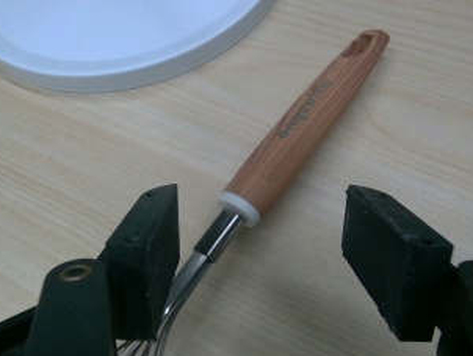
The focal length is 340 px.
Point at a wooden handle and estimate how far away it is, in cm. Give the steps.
Pixel: (267, 173)
Edges: (295, 104), (326, 129)
Size in the image = sqrt((326 - 295)**2 + (129 - 104)**2) = 40 px
Physical size ~ 1.7 cm
Depth = focal length * physical size / size in the image = 340 * 1.7 / 40 = 14.4 cm
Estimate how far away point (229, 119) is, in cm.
17.1
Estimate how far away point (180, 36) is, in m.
0.183
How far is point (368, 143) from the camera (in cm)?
15.9
